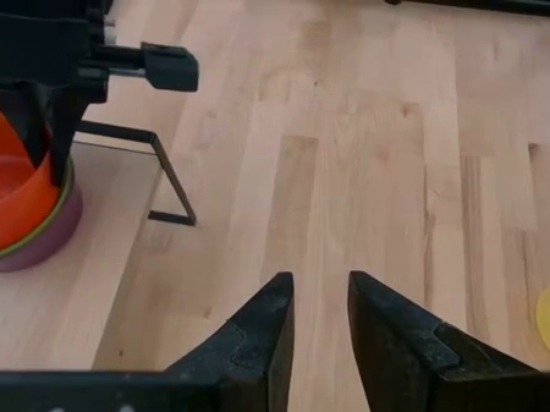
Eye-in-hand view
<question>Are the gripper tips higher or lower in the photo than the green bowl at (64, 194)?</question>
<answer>Lower</answer>
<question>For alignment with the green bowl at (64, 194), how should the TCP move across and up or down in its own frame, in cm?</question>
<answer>Left 17.1 centimetres, down 2.2 centimetres</answer>
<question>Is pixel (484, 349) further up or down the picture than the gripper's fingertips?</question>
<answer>Down</answer>
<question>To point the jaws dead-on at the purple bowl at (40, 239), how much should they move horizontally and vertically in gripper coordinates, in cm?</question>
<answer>Left 18.5 centimetres, down 4.9 centimetres</answer>
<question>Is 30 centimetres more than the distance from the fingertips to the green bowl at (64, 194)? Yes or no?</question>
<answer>Yes</answer>
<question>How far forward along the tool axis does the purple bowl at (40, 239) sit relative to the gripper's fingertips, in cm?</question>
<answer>15.9 centimetres</answer>
